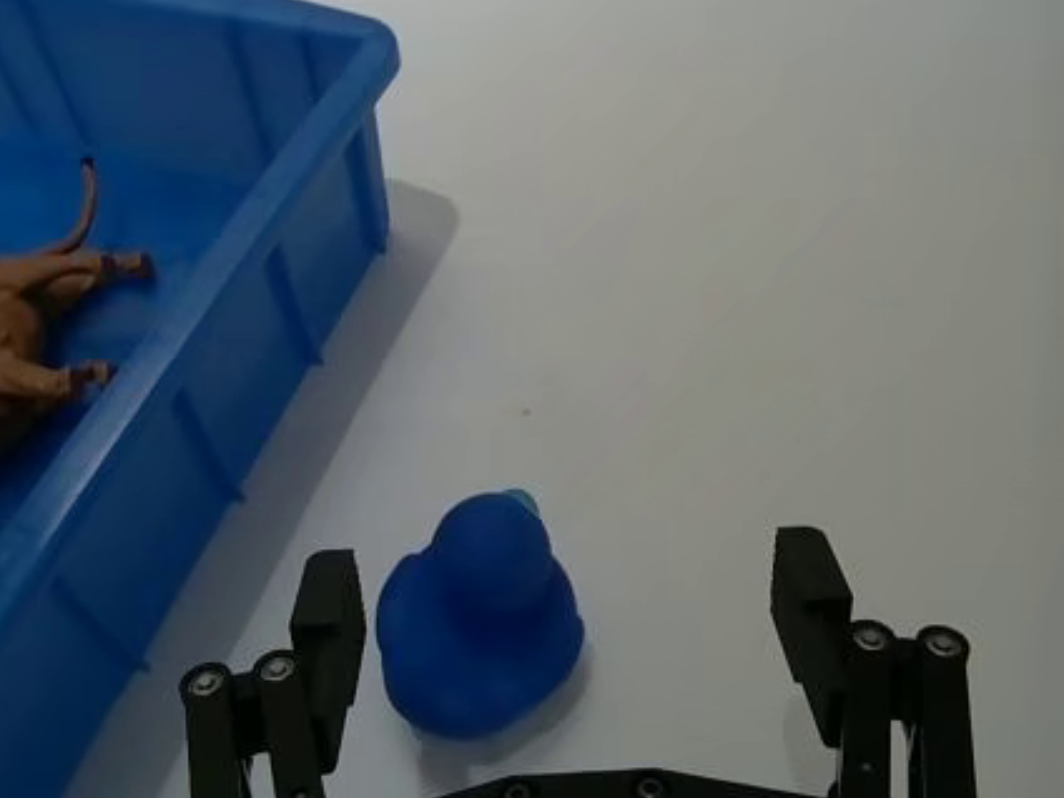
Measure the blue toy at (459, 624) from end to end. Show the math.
True span ≈ 4.2 cm
Opposite edges: (383, 658), (565, 578)
Span in the image = sqrt((565 - 383)^2 + (658 - 578)^2) = 199 px
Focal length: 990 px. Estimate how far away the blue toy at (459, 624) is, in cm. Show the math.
Distance from the camera = focal length * true span / span in the image = 990 * 4.2 / 199 = 20.9 cm
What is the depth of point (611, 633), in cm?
24.0
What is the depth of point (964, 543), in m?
0.254
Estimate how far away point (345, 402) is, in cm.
28.2
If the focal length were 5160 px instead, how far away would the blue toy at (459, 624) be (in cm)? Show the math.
Distance from the camera = focal length * true span / span in the image = 5160 * 4.2 / 199 = 108.9 cm
